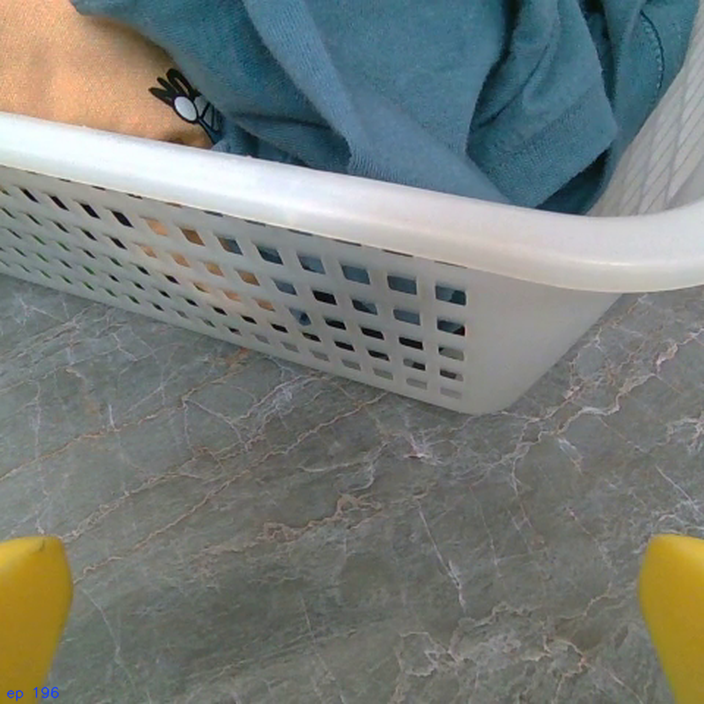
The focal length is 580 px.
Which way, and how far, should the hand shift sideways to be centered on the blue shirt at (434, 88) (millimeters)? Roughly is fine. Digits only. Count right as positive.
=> 19
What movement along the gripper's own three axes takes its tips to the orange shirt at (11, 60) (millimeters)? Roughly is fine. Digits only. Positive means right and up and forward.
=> (-83, 75, 85)
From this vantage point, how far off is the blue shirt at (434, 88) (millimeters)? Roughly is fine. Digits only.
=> 134
